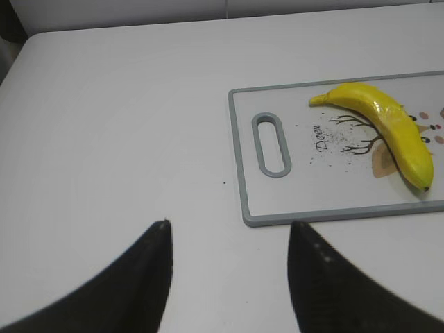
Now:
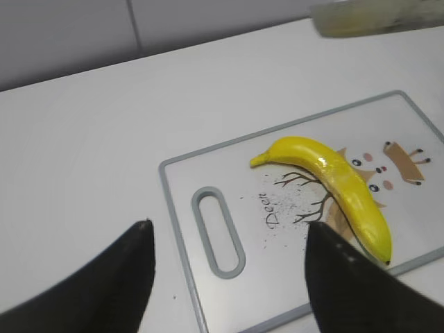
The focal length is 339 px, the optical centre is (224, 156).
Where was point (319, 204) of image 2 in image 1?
[368, 142]
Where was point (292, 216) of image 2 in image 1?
[341, 146]
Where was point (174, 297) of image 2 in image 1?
[224, 183]
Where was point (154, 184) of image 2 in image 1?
[222, 105]
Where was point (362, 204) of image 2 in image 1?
[410, 139]
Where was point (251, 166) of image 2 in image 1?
[310, 105]
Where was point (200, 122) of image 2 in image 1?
[271, 69]
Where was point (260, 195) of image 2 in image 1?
[314, 127]
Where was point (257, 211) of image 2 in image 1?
[308, 137]
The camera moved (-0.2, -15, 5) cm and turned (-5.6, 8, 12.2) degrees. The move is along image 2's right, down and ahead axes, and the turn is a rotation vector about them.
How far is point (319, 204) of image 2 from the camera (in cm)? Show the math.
Same point in image 1: (368, 142)
Lens distortion: small
Corrected for the turn = (368, 142) rotated by (5.6, -8, -12.2) degrees = (307, 86)
Shift in y = 86 − 204 = -118 px
Pixels from centre = 86 − 156 = -70 px
Depth = (focal length × move down − pixels from centre × move ahead) / shift = (339 × (-15) − (-70) × 5) / (-118) = (-5085 − (-350)) / (-118) = -4735 / (-118) = 40.1 cm
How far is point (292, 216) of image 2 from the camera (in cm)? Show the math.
Same point in image 1: (341, 146)
Lens distortion: small
Corrected for the turn = (341, 146) rotated by (5.6, -8, -12.2) degrees = (283, 95)
Shift in y = 95 − 216 = -121 px
Pixels from centre = 95 − 156 = -61 px
Depth = (focal length × move down − pixels from centre × move ahead) / shift = (339 × (-15) − (-61) × 5) / (-121) = (-5085 − (-305)) / (-121) = -4780 / (-121) = 39.5 cm
